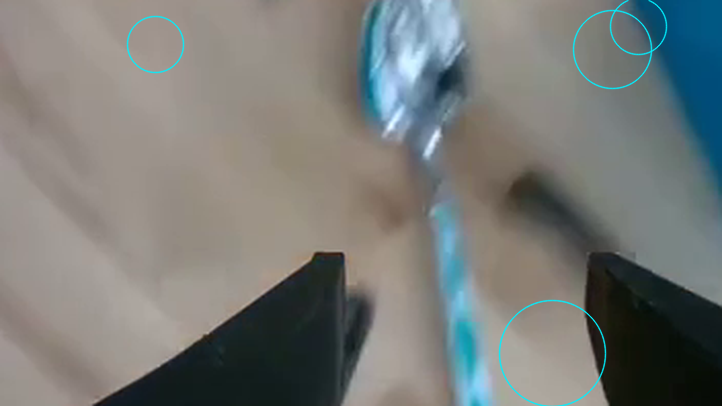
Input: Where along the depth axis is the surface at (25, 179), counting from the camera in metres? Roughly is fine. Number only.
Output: 0.24
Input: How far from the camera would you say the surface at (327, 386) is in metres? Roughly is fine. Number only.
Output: 0.09
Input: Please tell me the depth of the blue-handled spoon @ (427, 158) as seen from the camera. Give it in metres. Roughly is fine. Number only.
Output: 0.26
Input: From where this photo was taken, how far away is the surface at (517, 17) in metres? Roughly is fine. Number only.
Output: 0.26
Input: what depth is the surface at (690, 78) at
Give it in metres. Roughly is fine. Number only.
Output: 0.25
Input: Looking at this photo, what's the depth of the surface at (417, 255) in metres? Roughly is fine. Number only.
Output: 0.26
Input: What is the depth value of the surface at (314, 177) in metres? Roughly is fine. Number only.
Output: 0.25
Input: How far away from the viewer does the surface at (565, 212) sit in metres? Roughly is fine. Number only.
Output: 0.26
